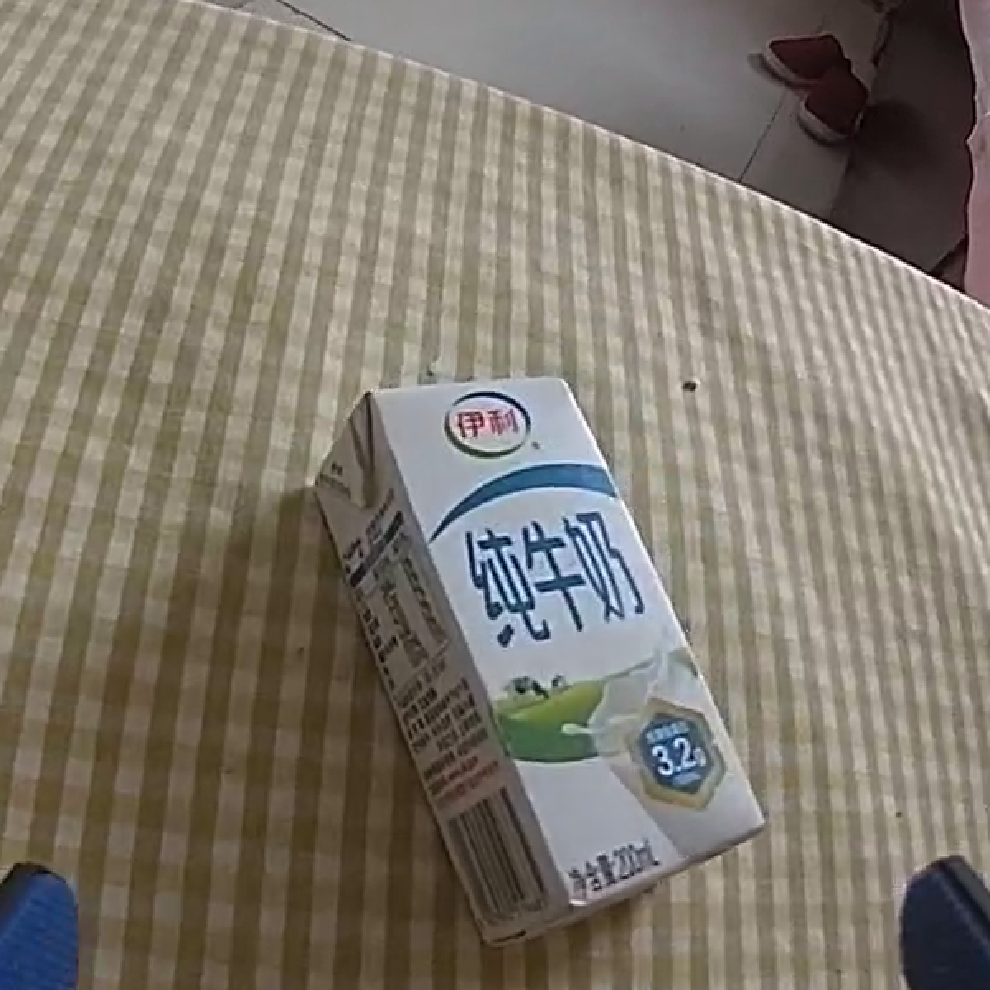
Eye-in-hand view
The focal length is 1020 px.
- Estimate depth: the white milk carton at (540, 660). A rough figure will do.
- 19 cm.
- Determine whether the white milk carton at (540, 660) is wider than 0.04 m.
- Yes.
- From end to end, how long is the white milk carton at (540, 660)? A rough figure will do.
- 11 cm.
